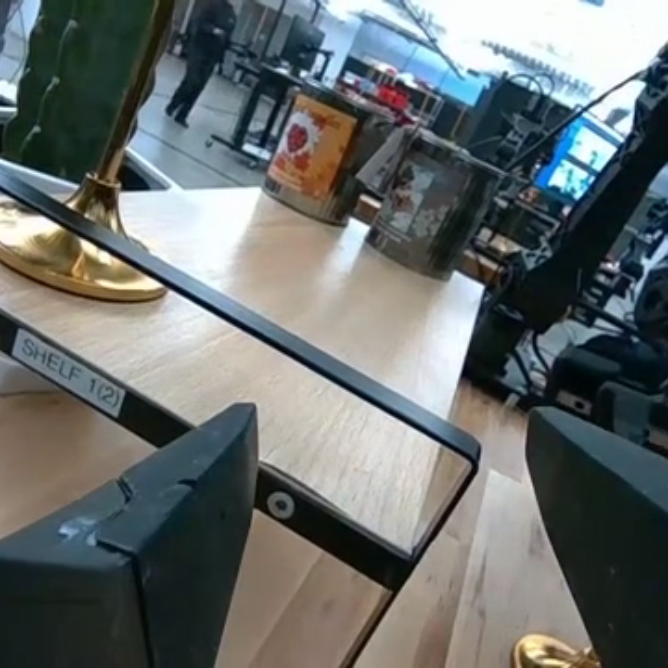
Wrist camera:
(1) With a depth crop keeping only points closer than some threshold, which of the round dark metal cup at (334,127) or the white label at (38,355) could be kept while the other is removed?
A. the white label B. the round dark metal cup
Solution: A
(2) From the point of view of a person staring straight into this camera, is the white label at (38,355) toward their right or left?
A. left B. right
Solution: B
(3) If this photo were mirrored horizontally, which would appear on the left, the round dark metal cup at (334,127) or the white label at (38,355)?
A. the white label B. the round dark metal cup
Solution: B
